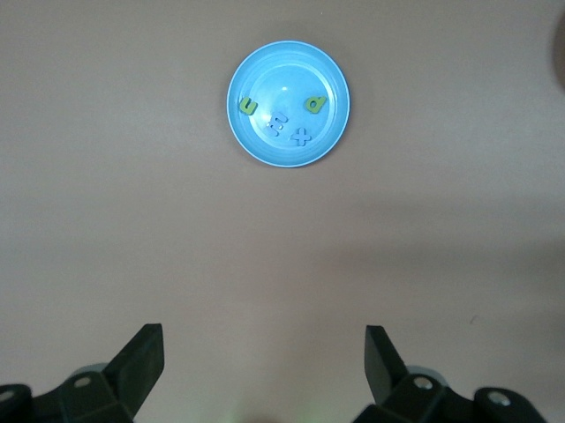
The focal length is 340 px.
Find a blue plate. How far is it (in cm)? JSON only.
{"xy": [287, 92], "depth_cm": 56.8}
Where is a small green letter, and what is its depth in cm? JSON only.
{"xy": [314, 103], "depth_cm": 56.8}
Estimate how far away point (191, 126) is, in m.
0.59
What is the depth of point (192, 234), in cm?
61.7
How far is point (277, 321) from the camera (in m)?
0.64
